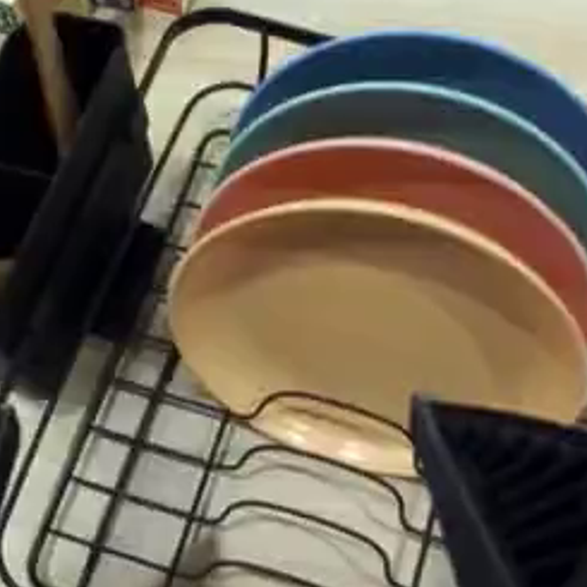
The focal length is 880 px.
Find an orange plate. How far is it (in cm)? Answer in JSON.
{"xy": [348, 300], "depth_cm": 37.4}
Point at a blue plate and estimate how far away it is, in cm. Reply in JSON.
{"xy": [444, 61], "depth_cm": 33.4}
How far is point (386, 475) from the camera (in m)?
0.44
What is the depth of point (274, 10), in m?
0.56
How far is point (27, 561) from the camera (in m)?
0.42
